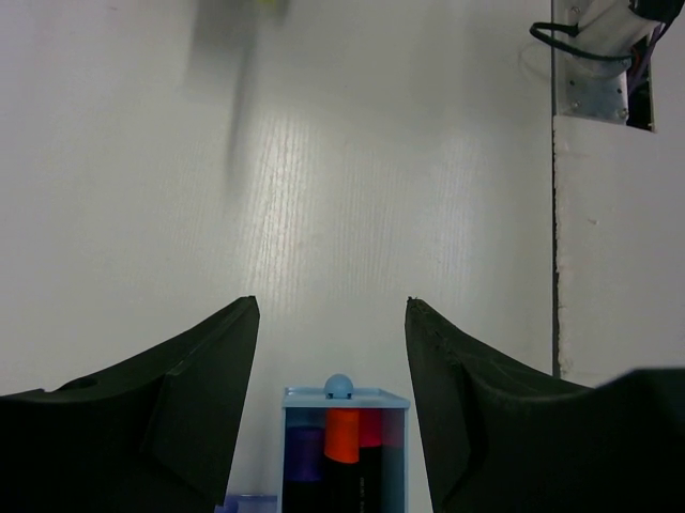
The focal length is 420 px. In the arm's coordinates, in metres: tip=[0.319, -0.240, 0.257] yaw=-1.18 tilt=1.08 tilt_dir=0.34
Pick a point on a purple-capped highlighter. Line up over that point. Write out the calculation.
Purple-capped highlighter: pixel (303, 478)
Spot straight below the gripper: (313, 332)
Offset right in the image ≈ -0.008 m
Offset up in the image ≈ -0.099 m
Image right, in the arm's axes = (cos(yaw), sin(yaw)) = (cos(-1.18), sin(-1.18)) = (0.381, -0.925)
Image up, in the arm's axes = (-sin(yaw), cos(yaw)) = (0.925, 0.381)
Move = offset right × image right + offset up × image up = -0.008 × (0.381, -0.925) + (-0.099) × (0.925, 0.381) = (-0.095, -0.030) m
Goal = tip + move = (0.319, -0.240) + (-0.095, -0.030) = (0.224, -0.270) m
Distance to move = √((-0.095)² + (-0.030)²) = 0.100 m
Lined up already (within 0.02 m)? 0.100 ≥ 0.02, so no
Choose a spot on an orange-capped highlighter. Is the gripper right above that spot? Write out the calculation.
Orange-capped highlighter: pixel (340, 451)
Spot straight below the gripper: (313, 332)
Offset right in the image ≈ 0.015 m
Offset up in the image ≈ -0.081 m
Image right, in the arm's axes = (cos(yaw), sin(yaw)) = (cos(-1.18), sin(-1.18)) = (0.381, -0.925)
Image up, in the arm's axes = (-sin(yaw), cos(yaw)) = (0.925, 0.381)
Move = offset right × image right + offset up × image up = 0.015 × (0.381, -0.925) + (-0.081) × (0.925, 0.381) = (-0.069, -0.045) m
Goal = tip + move = (0.319, -0.240) + (-0.069, -0.045) = (0.250, -0.285) m
Distance to move = √((-0.069)² + (-0.045)²) = 0.082 m
Lined up (within 0.02 m)? 0.082 ≥ 0.02, so no
